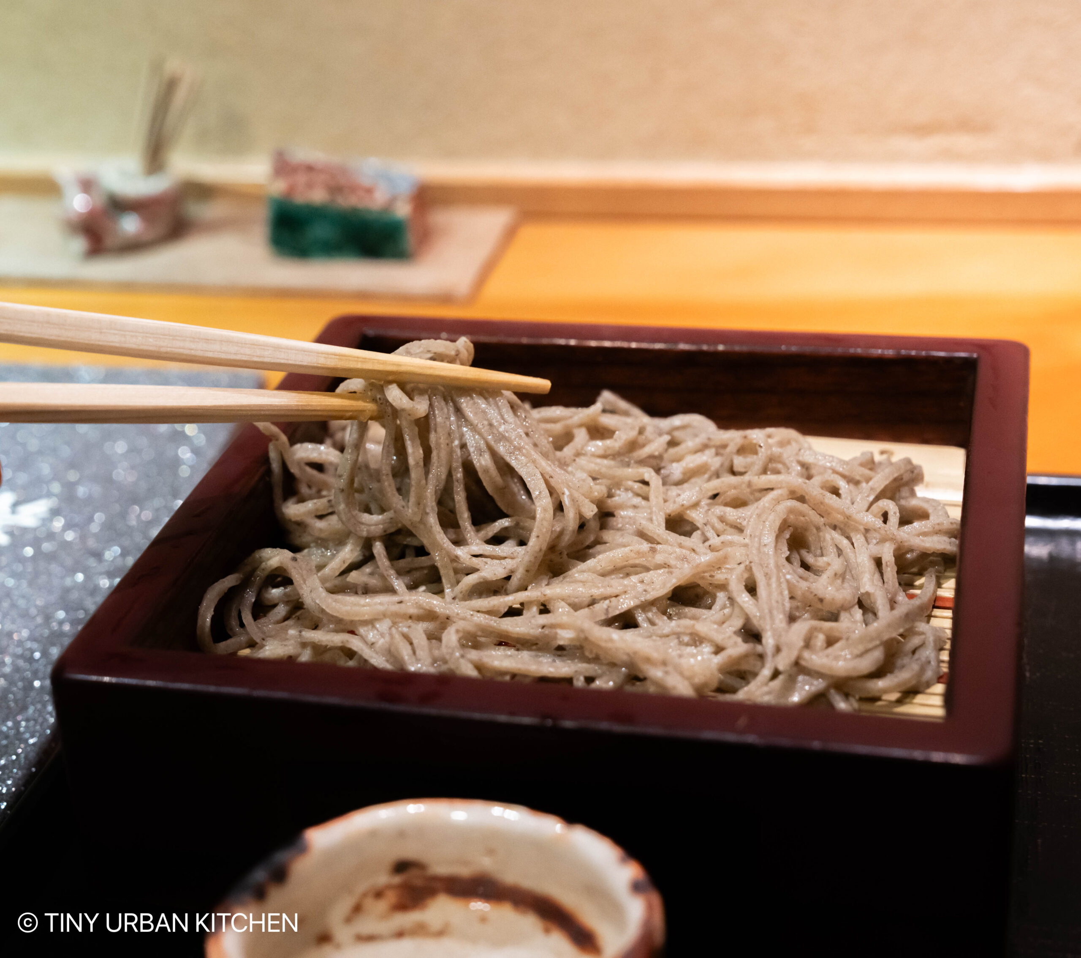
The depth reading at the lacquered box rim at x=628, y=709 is 12.5in.
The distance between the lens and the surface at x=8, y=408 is 13.3in.
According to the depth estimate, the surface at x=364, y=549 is 15.6in from the camera.
